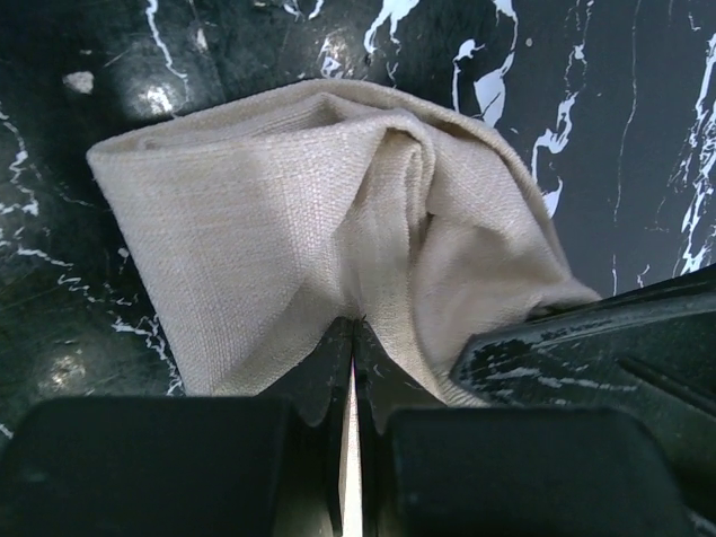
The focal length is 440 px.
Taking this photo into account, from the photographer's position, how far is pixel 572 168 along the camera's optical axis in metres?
0.19

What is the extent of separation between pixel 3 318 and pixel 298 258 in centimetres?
7.1

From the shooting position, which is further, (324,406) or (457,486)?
(324,406)

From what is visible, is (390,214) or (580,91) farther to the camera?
(580,91)

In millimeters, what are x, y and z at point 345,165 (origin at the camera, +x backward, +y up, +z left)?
(-108, 25, 3)

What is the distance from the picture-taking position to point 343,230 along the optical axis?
128 millimetres

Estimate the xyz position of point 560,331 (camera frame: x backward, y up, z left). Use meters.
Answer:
(-0.099, -0.014, -0.046)

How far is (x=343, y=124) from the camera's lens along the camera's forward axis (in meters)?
0.10

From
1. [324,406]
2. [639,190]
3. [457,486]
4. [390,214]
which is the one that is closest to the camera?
[457,486]

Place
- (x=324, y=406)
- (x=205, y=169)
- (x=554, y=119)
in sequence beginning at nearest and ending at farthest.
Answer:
(x=324, y=406)
(x=205, y=169)
(x=554, y=119)

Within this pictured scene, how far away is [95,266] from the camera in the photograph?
0.356 feet

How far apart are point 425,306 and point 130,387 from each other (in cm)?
9.4

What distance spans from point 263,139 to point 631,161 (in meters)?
0.19

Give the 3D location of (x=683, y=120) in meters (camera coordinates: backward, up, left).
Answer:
(-0.220, 0.075, -0.165)

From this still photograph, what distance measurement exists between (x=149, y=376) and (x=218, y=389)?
20 mm

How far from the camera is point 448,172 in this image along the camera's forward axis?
0.13m

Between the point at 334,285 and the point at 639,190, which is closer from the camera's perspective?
the point at 334,285

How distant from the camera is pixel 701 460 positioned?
0.308ft

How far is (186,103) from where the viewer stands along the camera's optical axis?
10.5cm

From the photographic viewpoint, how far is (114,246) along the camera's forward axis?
0.358 feet

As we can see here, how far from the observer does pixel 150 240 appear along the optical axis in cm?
10.6

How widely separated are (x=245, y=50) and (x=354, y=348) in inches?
3.12
